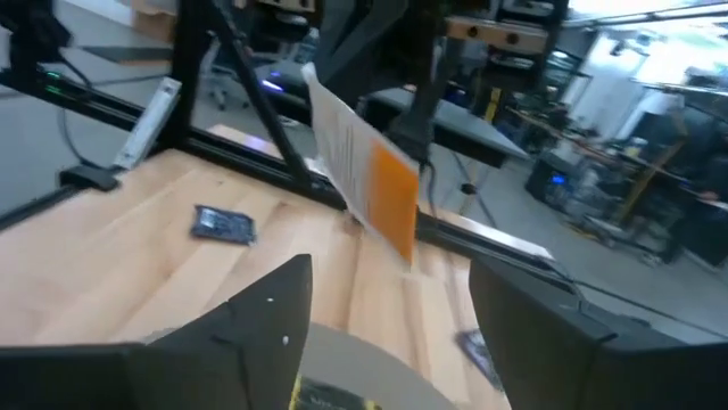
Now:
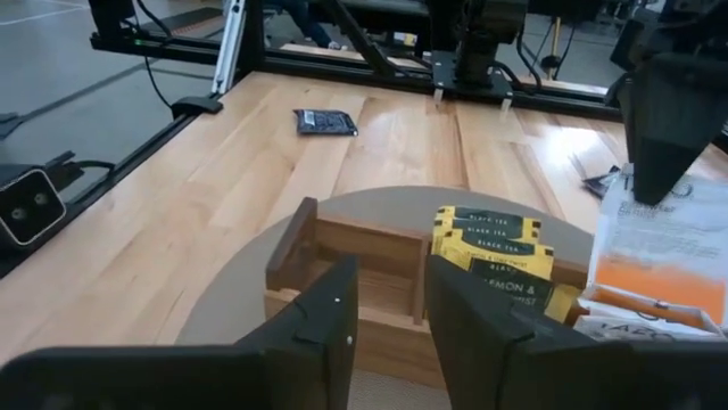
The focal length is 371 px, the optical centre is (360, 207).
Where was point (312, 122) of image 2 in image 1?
[210, 223]
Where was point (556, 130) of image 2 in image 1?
[448, 271]
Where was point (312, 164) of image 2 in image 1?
[192, 274]
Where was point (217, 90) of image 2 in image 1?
[122, 164]
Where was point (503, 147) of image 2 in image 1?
[394, 283]
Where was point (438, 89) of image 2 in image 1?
[350, 207]
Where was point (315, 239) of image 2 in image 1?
hidden
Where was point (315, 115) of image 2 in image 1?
[216, 216]
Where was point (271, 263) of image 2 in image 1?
out of view
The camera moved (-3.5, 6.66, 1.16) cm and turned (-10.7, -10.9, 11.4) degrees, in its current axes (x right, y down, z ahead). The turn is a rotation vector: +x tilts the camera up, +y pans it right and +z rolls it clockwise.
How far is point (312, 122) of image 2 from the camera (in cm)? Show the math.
Match in image 1: (210, 223)
Lens distortion: small
With the camera's turn undone = (210, 223) rotated by (10.7, 10.9, -11.4) degrees = (286, 176)
Disparity in y = 176 - 122 = 54 px
Pixels from centre = 176 - 207 = -31 px
Depth = (focal length * move down - pixels from centre * move ahead) / disparity = (371 * 6.66 - (-31) * 1.16) / 54 = (2470.86 - (-35.96)) / 54 = 2506.82 / 54 = 46.4 cm
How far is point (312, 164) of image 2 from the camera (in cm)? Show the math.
Match in image 1: (192, 274)
Lens distortion: small
With the camera's turn undone = (192, 274) rotated by (10.7, 10.9, -11.4) degrees = (282, 225)
Disparity in y = 225 - 164 = 61 px
Pixels from centre = 225 - 207 = 18 px
Depth = (focal length * move down - pixels from centre * move ahead) / disparity = (371 * 6.66 - 18 * 1.16) / 61 = (2470.86 - 20.88) / 61 = 2449.98 / 61 = 40.2 cm
